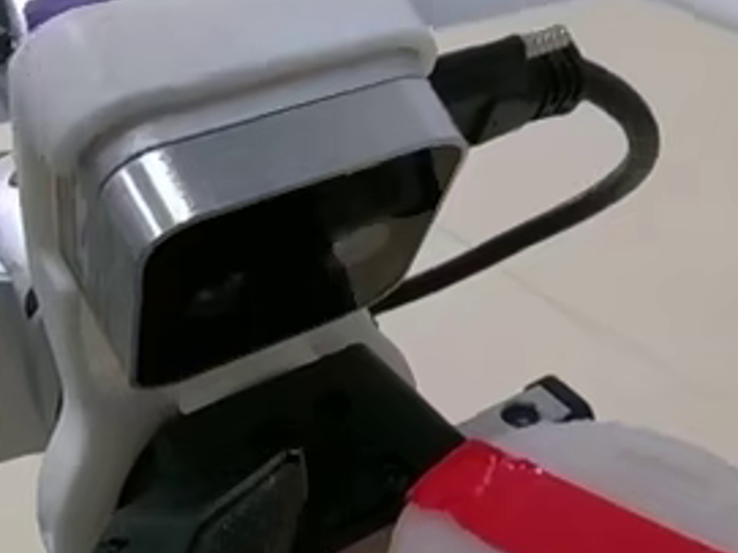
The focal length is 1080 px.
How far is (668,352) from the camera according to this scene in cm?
43.1

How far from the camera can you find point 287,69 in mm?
121

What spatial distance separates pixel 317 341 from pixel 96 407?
3.2cm

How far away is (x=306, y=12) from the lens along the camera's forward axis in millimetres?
125

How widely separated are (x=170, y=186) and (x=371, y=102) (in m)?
0.03

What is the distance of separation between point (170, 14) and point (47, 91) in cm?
1.5

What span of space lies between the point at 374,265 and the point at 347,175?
0.099 feet

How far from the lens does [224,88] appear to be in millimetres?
118

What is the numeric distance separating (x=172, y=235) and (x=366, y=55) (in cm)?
3.2

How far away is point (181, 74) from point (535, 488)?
2.23 inches

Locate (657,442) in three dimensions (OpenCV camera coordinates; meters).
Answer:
(0.028, 0.016, 0.101)

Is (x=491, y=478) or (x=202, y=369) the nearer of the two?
(x=491, y=478)

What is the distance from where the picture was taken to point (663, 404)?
39.9 centimetres

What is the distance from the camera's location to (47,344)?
7.67 inches

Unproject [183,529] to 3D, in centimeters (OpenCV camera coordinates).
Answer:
(-1.3, 1.9, 8.0)

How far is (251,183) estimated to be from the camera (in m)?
0.11

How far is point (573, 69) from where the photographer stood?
14.8 cm

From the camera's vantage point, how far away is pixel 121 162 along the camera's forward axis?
11.5 centimetres

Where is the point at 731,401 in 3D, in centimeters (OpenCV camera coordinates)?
(14.0, 4.8, 39.7)
